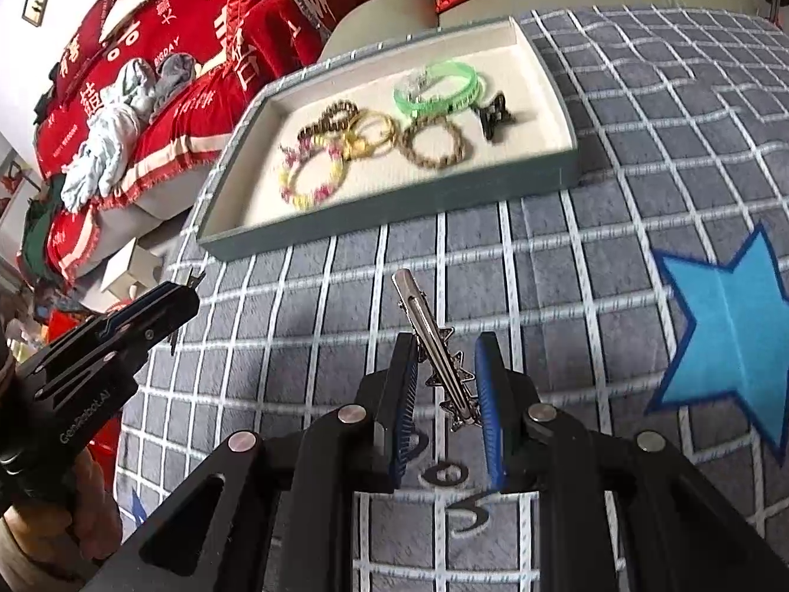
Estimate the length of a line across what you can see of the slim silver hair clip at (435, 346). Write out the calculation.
True size ≈ 6.4 cm
Edge pixels: (401, 268), (469, 423)
Size in pixels = √((469 - 401)² + (423 - 268)²) = 169 px
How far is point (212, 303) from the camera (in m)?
0.255
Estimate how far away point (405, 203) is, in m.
0.218
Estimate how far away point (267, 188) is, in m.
0.303
